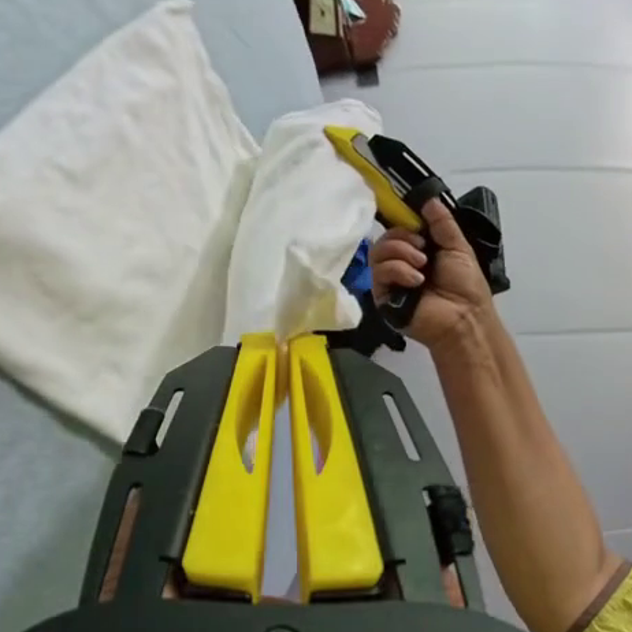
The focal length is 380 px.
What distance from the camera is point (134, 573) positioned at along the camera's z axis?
0.053 meters

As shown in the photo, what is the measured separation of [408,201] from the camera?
0.295 metres

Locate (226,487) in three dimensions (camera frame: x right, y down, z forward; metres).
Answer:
(-0.018, 0.034, 0.071)

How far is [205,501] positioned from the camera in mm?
68

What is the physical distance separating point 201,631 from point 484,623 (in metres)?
0.044

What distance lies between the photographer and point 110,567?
0.055 meters

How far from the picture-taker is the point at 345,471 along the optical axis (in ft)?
0.252

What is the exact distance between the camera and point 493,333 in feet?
0.936

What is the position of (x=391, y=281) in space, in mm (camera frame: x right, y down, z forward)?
(60, -28, 301)

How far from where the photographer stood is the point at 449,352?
0.294 m

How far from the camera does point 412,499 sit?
0.235ft

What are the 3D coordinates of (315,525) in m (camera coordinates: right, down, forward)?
(0.000, 0.040, 0.066)

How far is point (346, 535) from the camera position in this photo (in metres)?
0.064
